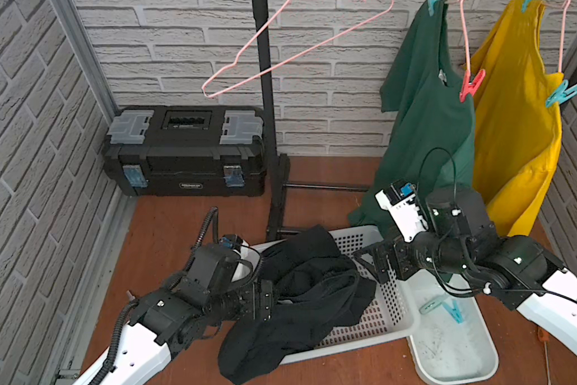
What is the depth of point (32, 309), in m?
0.823
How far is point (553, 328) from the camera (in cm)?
47.1
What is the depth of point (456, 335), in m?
0.892
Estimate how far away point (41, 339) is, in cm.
85.8
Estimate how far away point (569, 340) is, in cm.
46.3
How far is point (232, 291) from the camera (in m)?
0.676
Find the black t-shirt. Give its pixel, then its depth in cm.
(307, 277), 88.5 cm
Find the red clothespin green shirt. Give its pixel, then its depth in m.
(470, 86), 0.572 m
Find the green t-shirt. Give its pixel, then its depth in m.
(426, 115), 0.729 m
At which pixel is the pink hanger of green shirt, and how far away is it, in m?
(463, 17), 0.613 m
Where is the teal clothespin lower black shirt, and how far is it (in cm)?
(452, 306), 93.3 cm
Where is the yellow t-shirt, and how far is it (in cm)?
(515, 142), 70.8 cm
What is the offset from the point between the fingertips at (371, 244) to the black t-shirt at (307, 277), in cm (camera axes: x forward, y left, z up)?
16.3, 11.2, -9.0
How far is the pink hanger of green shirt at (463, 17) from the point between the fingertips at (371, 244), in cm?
39.1
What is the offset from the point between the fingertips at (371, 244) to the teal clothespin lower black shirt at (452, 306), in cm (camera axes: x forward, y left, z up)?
21.1, -22.1, -16.7
